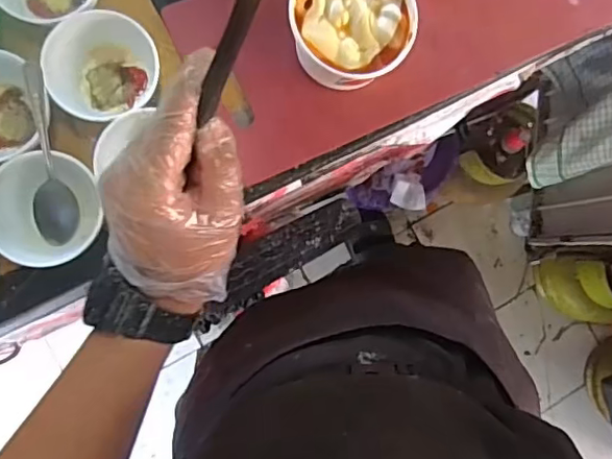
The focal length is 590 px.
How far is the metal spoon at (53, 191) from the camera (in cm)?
48.6
